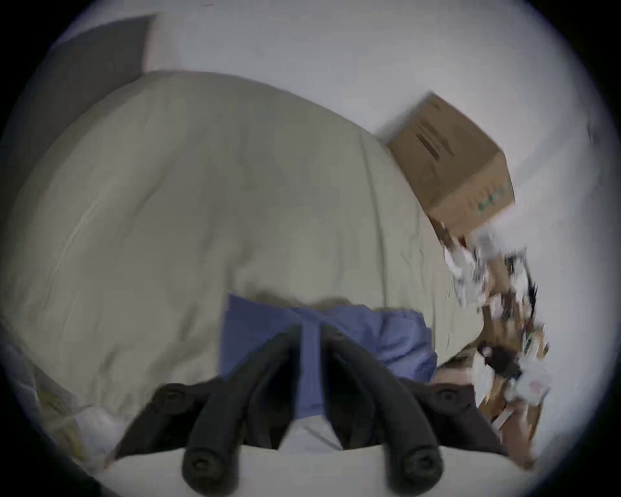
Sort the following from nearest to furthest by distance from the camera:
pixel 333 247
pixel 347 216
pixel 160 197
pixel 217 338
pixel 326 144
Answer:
pixel 217 338, pixel 160 197, pixel 333 247, pixel 347 216, pixel 326 144

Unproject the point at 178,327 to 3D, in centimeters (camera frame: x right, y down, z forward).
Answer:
(-15.8, 9.4, 17.0)

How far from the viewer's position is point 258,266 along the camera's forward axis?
25.9 centimetres

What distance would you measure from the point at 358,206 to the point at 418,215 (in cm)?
40.9

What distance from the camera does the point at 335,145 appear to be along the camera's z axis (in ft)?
1.93

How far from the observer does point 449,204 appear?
2.295 ft

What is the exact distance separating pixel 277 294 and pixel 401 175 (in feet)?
2.92

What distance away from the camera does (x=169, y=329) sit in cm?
16.3

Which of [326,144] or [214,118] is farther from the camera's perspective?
[326,144]

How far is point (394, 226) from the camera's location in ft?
1.68

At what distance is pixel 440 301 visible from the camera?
486 mm

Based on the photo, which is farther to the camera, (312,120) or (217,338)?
(312,120)

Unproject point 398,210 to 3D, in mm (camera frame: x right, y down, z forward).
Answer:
(307, -136, 588)

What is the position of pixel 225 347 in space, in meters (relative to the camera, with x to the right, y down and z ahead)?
(-0.102, 0.117, 0.186)

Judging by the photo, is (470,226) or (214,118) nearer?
(214,118)

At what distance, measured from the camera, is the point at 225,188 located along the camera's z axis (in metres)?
0.29

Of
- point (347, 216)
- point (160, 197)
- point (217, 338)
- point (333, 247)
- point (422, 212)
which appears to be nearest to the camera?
point (217, 338)

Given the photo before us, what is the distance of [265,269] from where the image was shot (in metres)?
0.26

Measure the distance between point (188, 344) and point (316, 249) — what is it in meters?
0.25

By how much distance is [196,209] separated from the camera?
0.25 metres

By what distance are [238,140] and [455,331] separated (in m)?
0.88

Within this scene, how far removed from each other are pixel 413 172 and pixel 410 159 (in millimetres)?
97

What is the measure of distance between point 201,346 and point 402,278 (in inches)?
17.03
